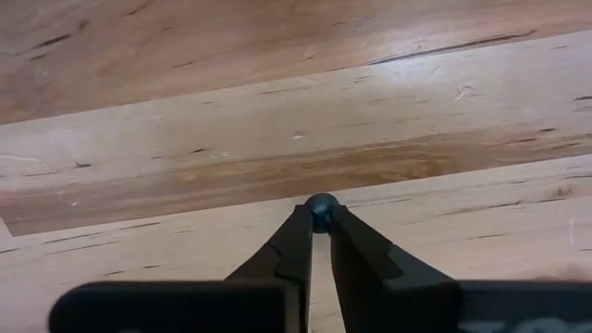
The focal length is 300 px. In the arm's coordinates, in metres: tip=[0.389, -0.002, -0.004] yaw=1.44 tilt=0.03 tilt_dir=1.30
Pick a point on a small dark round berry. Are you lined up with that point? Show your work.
Small dark round berry: pixel (322, 208)
Spot straight below the gripper: (322, 209)
Error right in the picture: about -0.002 m
Error up in the picture: about 0.004 m
Picture right, in the arm's axes = (cos(yaw), sin(yaw)) = (cos(1.44), sin(1.44)) = (0.130, 0.991)
Picture up, in the arm's axes = (-sin(yaw), cos(yaw)) = (-0.991, 0.130)
Move = error right * picture right + error up * picture up = -0.002 * (0.130, 0.991) + 0.004 * (-0.991, 0.130) = (-0.004, -0.001) m
New position = tip + move = (0.389, -0.002) + (-0.004, -0.001) = (0.385, -0.003) m
Distance to move = sqrt((-0.004)^2 + (-0.001)^2) = 0.004 m
Lined up (within 0.02 m)? 0.004 < 0.02, so yes
